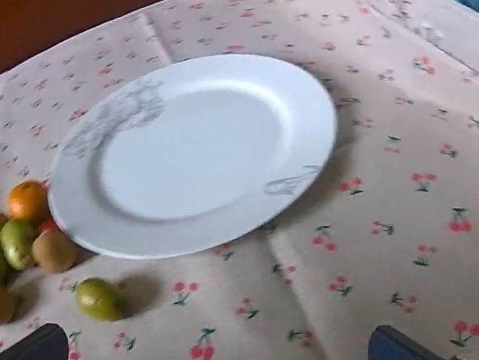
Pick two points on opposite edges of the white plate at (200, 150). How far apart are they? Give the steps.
Physical size ~ 20.4 cm
Opposite edges: (51, 208), (331, 103)
Apparent size = sqrt((331 - 51)**2 + (208 - 103)**2) = 299 px
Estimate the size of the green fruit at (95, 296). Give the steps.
Physical size ~ 2.5 cm
Opposite edges: (90, 278), (104, 321)
Apparent size = sqrt((104 - 90)**2 + (321 - 278)**2) = 45 px
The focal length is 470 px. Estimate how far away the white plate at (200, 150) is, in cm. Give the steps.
Depth = focal length * physical size / apparent size = 470 * 20.4 / 299 = 32.1 cm
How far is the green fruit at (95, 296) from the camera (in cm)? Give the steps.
Depth = focal length * physical size / apparent size = 470 * 2.5 / 45 = 26.1 cm
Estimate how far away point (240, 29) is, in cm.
42.7
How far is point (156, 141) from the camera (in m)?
0.34
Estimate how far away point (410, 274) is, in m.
0.22
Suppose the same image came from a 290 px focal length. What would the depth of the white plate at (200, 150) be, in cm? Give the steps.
Depth = focal length * physical size / apparent size = 290 * 20.4 / 299 = 19.8 cm
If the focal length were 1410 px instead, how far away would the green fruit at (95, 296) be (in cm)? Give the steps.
Depth = focal length * physical size / apparent size = 1410 * 2.5 / 45 = 78.3 cm
